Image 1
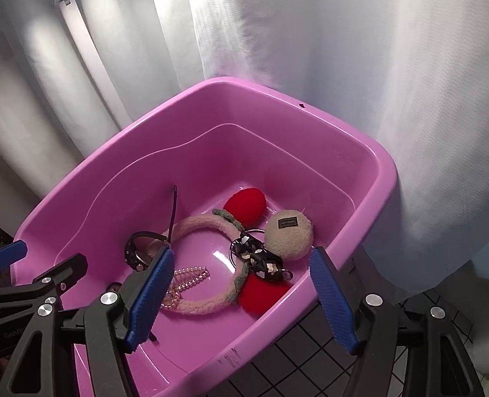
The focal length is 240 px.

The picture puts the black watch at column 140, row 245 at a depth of 32.4 cm.
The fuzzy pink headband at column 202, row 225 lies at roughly 35.4 cm from the camera.
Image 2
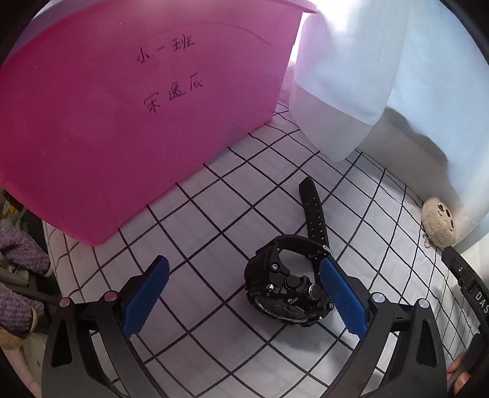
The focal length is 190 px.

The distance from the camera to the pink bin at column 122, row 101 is 7.9 cm.
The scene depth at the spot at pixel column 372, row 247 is 15.9 cm.
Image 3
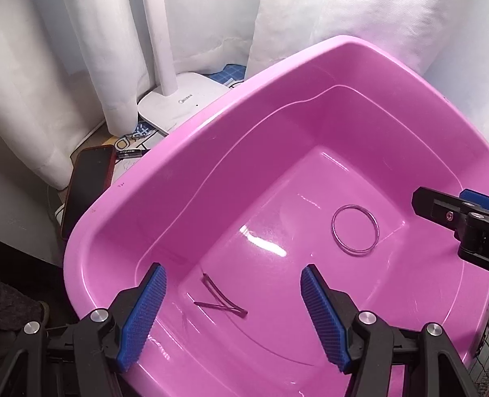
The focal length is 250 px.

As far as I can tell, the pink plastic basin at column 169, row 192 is 15.7 cm from the camera.
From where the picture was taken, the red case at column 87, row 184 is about 32.2 cm away.
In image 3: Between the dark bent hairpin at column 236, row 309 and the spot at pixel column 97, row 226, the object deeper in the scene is the dark bent hairpin at column 236, row 309.
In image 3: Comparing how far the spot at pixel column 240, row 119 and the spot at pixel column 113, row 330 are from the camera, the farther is the spot at pixel column 240, row 119.
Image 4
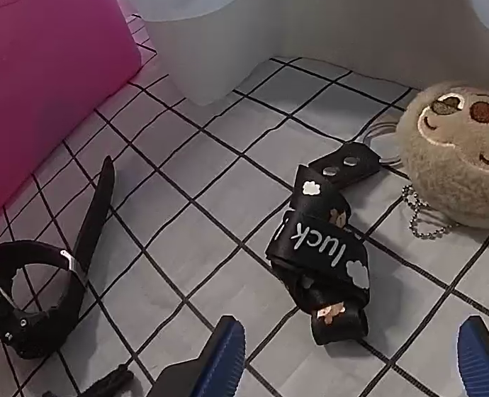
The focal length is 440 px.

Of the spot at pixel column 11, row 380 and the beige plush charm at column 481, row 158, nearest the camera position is the beige plush charm at column 481, row 158.
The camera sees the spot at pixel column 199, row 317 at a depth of 19.9 cm.
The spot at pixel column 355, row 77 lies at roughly 26.5 cm from the camera.
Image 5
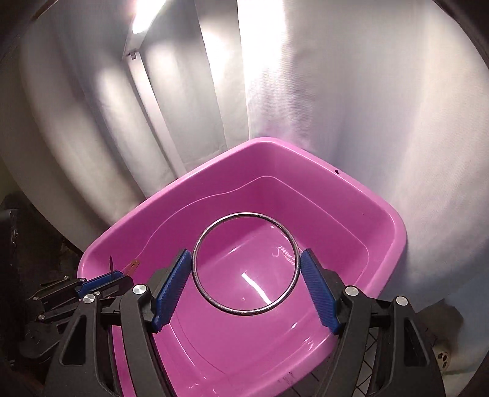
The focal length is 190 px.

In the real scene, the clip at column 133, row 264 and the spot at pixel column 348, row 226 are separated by 32.3 cm, point to point.
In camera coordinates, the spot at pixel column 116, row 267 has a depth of 23.2 cm.
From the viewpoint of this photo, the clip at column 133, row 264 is 25.3 cm away.
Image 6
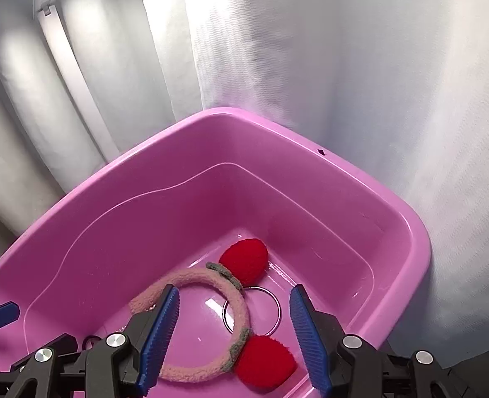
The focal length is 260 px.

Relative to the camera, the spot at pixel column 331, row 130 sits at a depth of 24.6 cm.
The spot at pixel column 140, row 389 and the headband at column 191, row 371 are 21.8 cm apart.
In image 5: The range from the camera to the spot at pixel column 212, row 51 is 23.6 cm.
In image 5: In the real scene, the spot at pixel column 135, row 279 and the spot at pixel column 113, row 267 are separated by 5.2 cm, point to point.
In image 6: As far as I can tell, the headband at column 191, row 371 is 22.8 cm from the camera.
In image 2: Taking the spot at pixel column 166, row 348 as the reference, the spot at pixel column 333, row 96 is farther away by 6.8 cm.
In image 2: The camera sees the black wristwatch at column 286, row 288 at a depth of 9.3 cm.
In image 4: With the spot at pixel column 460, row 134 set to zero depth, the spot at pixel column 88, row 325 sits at 6.8 cm.
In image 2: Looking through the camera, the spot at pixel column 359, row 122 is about 17.5 cm away.
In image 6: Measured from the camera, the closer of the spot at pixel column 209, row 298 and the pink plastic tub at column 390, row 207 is the pink plastic tub at column 390, row 207.
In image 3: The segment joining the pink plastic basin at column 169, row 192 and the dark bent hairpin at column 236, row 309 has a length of 17.7 cm.
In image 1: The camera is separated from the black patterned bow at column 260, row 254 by 27.2 cm.
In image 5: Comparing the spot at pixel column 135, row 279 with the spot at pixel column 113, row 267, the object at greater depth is the spot at pixel column 135, row 279.
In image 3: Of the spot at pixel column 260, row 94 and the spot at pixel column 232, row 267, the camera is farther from the spot at pixel column 232, row 267.
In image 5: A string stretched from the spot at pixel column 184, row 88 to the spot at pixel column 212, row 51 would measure 12.2 cm.
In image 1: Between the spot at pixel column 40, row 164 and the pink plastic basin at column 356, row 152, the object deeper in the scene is the spot at pixel column 40, row 164.
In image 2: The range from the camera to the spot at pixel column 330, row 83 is 16.4 cm.
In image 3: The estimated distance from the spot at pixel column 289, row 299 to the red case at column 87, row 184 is 32.7 cm.
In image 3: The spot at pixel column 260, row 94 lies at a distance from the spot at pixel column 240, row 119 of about 2.4 cm.
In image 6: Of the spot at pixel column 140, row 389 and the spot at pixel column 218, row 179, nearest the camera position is the spot at pixel column 140, row 389.
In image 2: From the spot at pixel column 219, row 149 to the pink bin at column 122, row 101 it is 13.3 cm.
